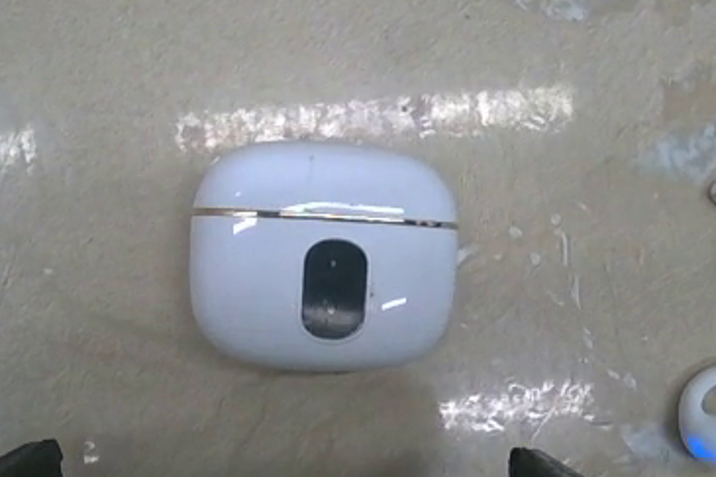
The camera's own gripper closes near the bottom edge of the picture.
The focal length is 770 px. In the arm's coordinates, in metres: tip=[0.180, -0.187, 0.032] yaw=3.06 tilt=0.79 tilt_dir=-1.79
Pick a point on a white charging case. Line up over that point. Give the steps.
White charging case: at (322, 242)
Going straight down, the gripper lands at: (271, 442)
Offset right in the picture ≈ 0.008 m
Offset up in the picture ≈ 0.043 m
Picture right, in the arm's axes = (cos(yaw), sin(yaw)) = (cos(3.06), sin(3.06)) = (-0.997, 0.082)
Picture up, in the arm's axes = (-sin(yaw), cos(yaw)) = (-0.082, -0.997)
Move = offset right * picture right + offset up * picture up = 0.008 * (-0.997, 0.082) + 0.043 * (-0.082, -0.997) = (-0.012, -0.042) m
New position = tip + move = (0.180, -0.187) + (-0.012, -0.042) = (0.168, -0.229) m
Distance to move = sqrt((-0.012)^2 + (-0.042)^2) = 0.044 m
Lined up before moving (within 0.02 m)? 0.044 >= 0.02, so no
